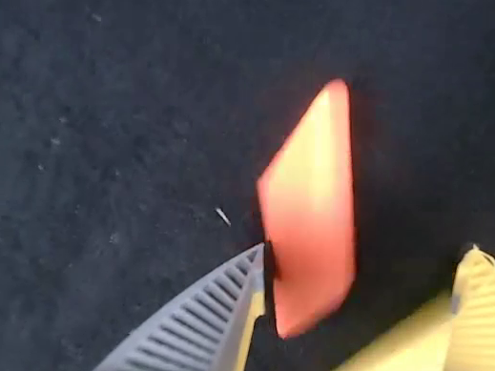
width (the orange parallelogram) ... 2.3 cm
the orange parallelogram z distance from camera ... 10.6 cm
